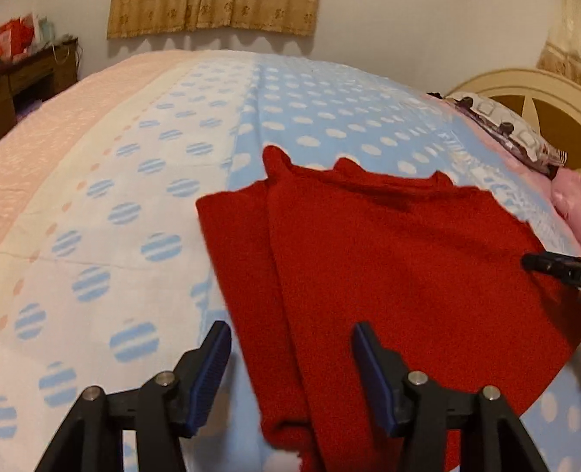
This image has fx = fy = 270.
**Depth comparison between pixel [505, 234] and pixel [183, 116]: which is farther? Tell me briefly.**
Pixel [183, 116], I'd say.

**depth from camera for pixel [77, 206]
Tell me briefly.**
About 18.5 cm.

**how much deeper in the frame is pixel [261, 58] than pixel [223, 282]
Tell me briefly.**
61.2 cm, approximately.

